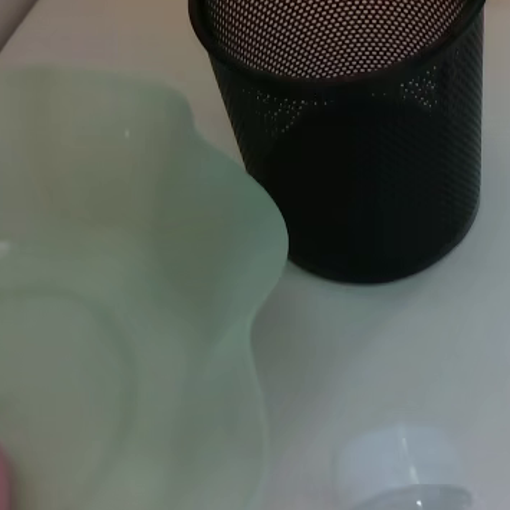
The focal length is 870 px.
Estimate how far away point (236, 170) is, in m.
0.270
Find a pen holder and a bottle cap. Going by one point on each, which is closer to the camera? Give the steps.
Pen holder: at (348, 85), depth ≈ 21.9 cm
Bottle cap: at (408, 474), depth ≈ 25.8 cm
Depths: 21.9 < 25.8
Answer: pen holder
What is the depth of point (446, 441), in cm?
26.3
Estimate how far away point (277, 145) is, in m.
0.250
